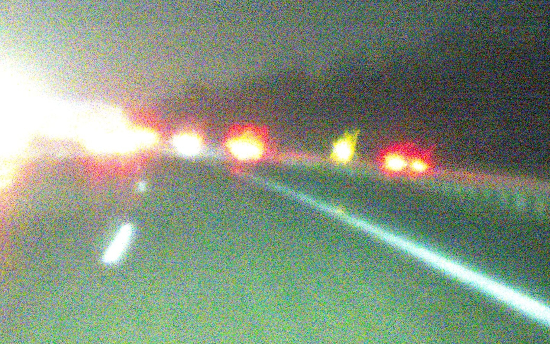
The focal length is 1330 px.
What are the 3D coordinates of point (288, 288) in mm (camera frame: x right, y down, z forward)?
(130, 1136, 13039)

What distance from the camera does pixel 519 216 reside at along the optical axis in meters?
25.0

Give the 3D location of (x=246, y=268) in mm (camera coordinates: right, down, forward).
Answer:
(-305, 1042, 14386)

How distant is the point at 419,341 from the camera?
9.68 m

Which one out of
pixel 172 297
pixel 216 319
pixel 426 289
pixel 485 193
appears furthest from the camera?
pixel 485 193

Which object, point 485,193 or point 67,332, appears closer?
point 67,332

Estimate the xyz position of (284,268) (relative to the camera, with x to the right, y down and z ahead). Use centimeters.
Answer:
(11, 107, 1482)

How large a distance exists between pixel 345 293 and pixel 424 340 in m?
3.18

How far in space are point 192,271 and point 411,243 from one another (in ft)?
16.2

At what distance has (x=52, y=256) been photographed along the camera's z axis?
613 inches

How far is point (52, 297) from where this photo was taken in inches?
474

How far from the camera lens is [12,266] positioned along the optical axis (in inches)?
572

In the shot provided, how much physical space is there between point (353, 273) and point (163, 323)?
438 centimetres

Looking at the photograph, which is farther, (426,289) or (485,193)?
(485,193)

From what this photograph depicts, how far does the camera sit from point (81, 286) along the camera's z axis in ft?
40.9

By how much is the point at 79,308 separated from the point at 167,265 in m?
3.81

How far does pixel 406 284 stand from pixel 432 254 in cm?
375

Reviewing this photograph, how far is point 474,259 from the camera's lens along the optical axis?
50.7 ft

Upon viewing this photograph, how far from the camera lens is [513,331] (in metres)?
10.0

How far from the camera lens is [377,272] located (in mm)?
14228

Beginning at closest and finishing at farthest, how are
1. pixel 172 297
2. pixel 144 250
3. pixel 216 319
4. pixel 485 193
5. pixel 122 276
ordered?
pixel 216 319 < pixel 172 297 < pixel 122 276 < pixel 144 250 < pixel 485 193

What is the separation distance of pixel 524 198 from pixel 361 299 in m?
15.1

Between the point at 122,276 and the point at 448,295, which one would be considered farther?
the point at 122,276
